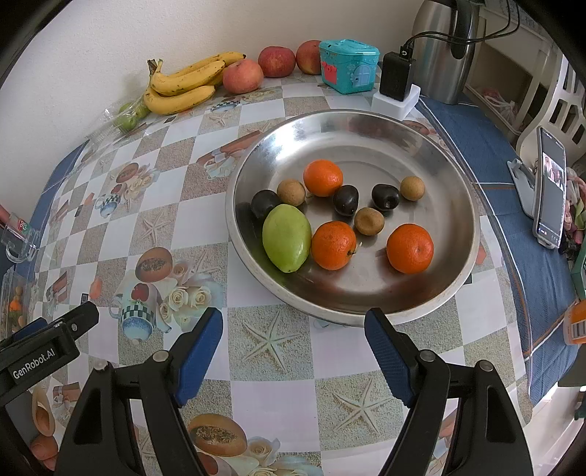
What would a ruler say the green mango at (285, 227) is, lengthwise? about 0.053 meters
For a 0.058 meters opening, is the green mango at (285, 227) narrow enough? Return a boolean. true
Let me know the depth of the teal box at (344, 71). about 0.250 meters
The steel bowl and the green mango at (285, 227): which is further from the camera? the steel bowl
